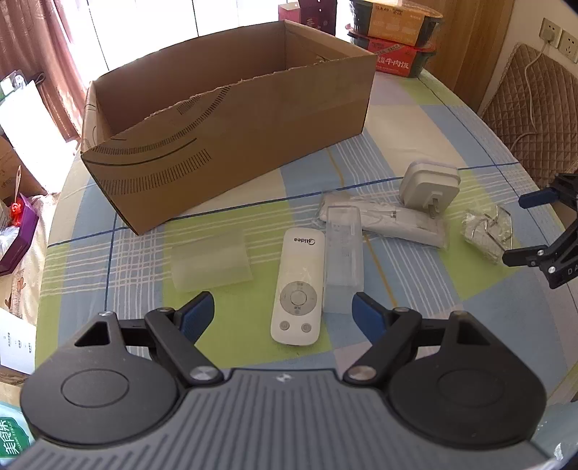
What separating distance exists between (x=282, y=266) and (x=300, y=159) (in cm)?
15.9

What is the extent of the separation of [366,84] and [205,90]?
26.2cm

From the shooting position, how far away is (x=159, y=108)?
37.3 cm

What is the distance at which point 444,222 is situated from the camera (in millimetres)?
265

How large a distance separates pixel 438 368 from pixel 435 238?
0.768ft

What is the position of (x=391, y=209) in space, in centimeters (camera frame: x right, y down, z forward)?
(11.8, -2.2, 27.9)

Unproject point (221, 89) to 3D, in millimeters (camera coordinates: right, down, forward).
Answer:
(-53, -123, 207)

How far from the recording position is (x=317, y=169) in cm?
33.1

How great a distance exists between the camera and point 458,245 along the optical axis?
26.7 cm

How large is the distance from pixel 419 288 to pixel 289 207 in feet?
0.54

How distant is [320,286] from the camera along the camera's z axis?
23.3 centimetres

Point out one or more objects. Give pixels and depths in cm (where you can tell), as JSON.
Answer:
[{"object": "white plug adapter", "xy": [430, 188], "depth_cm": 25.3}, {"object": "white remote", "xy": [298, 287], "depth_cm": 23.3}, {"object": "cardboard box", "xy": [231, 145], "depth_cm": 26.4}, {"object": "clear plastic case", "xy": [343, 259]}, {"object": "checked tablecloth", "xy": [415, 119], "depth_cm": 40.0}]

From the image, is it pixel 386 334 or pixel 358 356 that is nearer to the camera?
pixel 386 334

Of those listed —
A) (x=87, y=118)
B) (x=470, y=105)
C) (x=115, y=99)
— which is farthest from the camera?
(x=470, y=105)

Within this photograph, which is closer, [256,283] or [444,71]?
[256,283]

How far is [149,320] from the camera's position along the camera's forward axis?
8.5 cm

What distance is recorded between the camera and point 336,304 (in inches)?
8.80

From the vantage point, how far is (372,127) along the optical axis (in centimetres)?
38.3
